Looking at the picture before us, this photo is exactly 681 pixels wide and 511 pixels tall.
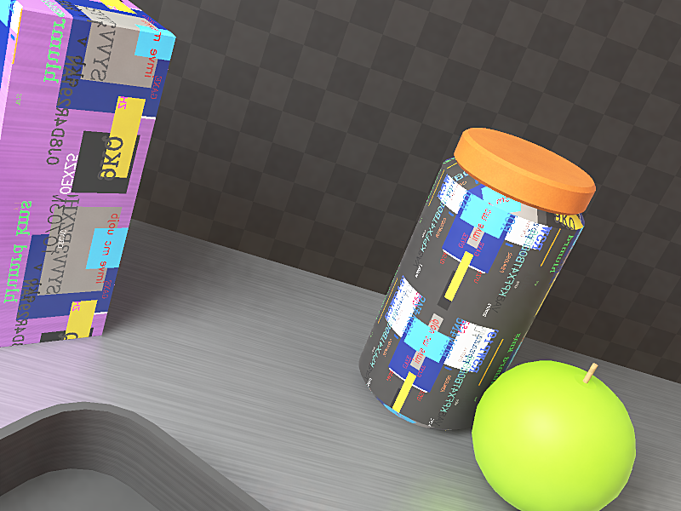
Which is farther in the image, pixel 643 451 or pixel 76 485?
pixel 643 451

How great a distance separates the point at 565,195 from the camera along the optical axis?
1.127 ft

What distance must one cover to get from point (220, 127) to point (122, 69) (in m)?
0.230

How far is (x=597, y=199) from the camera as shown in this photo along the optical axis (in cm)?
56.6

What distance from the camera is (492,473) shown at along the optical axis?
35.1 centimetres

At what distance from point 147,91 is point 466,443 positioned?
243 millimetres

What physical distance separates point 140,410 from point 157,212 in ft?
0.825

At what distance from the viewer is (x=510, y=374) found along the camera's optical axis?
1.197ft

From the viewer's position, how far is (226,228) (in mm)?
570

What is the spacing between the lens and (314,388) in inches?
15.70

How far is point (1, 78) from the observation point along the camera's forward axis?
28.7 cm

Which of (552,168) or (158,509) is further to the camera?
(552,168)

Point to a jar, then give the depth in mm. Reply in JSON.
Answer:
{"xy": [473, 277], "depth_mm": 358}

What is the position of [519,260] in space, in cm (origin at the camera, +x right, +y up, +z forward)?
(8.5, -0.2, 35.2)

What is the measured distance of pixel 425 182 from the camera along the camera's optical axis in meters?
0.557

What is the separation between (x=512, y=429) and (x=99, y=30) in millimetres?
246

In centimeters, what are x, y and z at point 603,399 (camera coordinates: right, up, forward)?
(12.2, -6.7, 34.6)

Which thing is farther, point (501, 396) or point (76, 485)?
point (501, 396)
